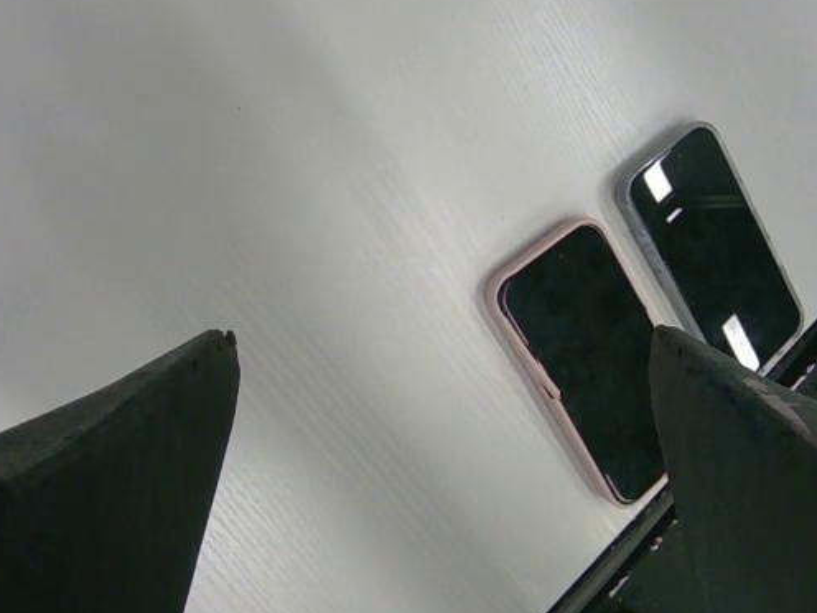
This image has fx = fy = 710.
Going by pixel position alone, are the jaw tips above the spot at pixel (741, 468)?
Yes.
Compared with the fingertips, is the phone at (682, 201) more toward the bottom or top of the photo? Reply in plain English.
The phone at (682, 201) is closer to the top edge than the fingertips.
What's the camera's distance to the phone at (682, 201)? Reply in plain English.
From the lens, the phone at (682, 201) is about 39.3 centimetres away.
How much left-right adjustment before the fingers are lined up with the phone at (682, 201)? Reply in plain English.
The lateral move that lines the hand up with the phone at (682, 201) is 13.3 centimetres to the right.
